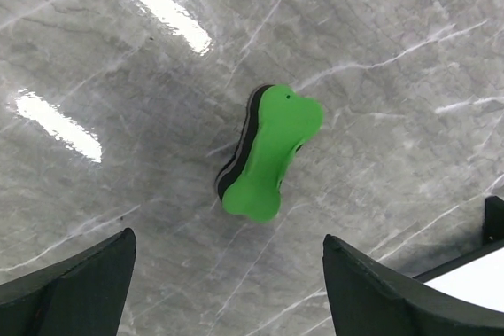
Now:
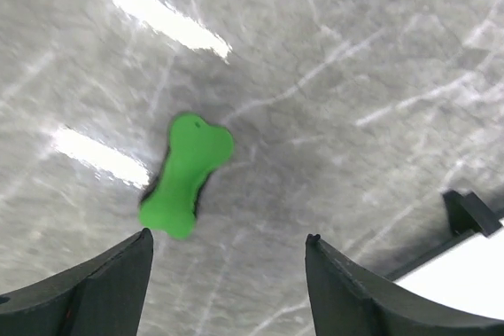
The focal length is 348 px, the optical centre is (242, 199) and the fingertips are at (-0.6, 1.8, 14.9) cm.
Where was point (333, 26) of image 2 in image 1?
[445, 4]
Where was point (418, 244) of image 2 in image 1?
[452, 245]
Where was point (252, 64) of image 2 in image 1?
[361, 22]
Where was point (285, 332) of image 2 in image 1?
[310, 318]
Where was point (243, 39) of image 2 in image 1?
out of view
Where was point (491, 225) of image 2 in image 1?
out of view
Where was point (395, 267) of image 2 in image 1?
[427, 265]
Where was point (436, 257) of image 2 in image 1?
[472, 260]
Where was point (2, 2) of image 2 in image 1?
out of view
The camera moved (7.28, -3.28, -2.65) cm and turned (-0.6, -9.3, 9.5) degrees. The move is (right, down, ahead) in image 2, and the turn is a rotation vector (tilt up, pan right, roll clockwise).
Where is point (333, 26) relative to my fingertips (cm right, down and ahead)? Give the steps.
Match in image 1: (445, 4)
Lens distortion: small
Corrected for the turn = (445, 4) rotated by (0.6, 9.3, -9.5) degrees = (489, -62)
Disparity in x = 489 - 333 = 156 px
Pixels from centre = 489 - 242 = 247 px
Depth = (focal length × move right - pixels from centre × move ahead) / disparity = (348 × 7.28 - 247 × (-2.65)) / 156 = (2533.44 - (-654.55)) / 156 = 3187.99 / 156 = 20.4 cm
Right of the camera ≈ 5.4 cm
Down from the camera ≈ -10.3 cm
Offset = (right, down, depth) - fingertips = (5.4, -10.3, 20.4) - (-0.6, 1.8, 14.9) = (6.0, -12.1, 5.5) cm
Between the fingers? no
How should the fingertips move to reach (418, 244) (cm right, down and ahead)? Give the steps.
Match in image 1: (452, 245)
Lens distortion: small
Corrected for the turn = (452, 245) rotated by (0.6, 9.3, -9.5) degrees = (543, 202)
Disparity in x = 543 - 418 = 125 px
Pixels from centre = 543 - 242 = 301 px
Depth = (focal length × move right - pixels from centre × move ahead) / disparity = (348 × 7.28 - 301 × (-2.65)) / 125 = (2533.44 - (-797.65)) / 125 = 3331.09 / 125 = 26.6 cm
Right of the camera ≈ 13.6 cm
Down from the camera ≈ 3.4 cm
Offset = (right, down, depth) - fingertips = (13.6, 3.4, 26.6) - (-0.6, 1.8, 14.9) = (14.2, 1.6, 11.7) cm
Between the fingers? no
